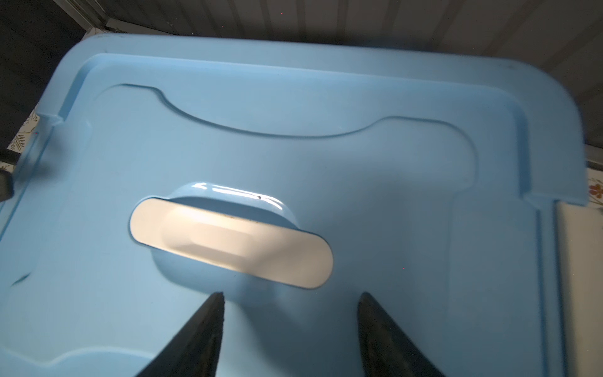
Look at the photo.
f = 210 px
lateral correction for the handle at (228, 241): 31 millimeters left
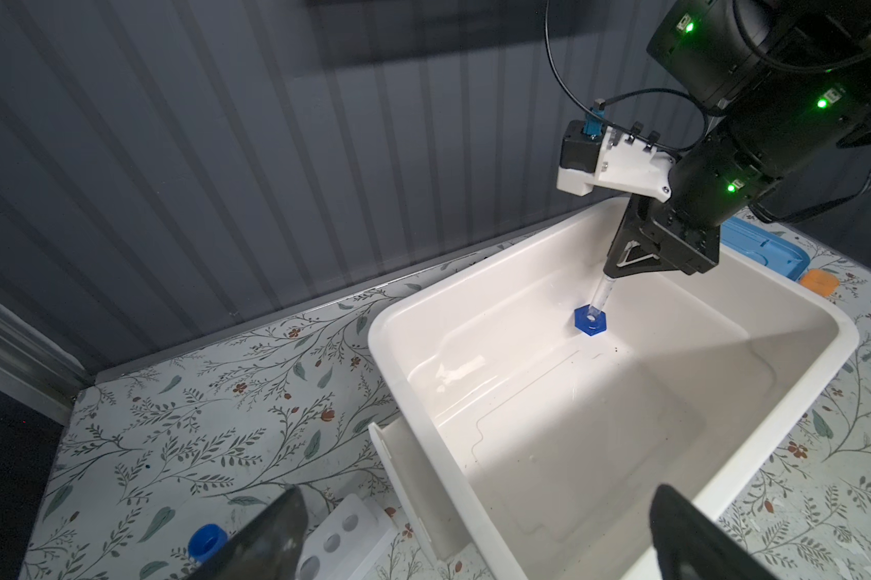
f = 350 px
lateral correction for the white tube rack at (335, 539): 118 millimeters left
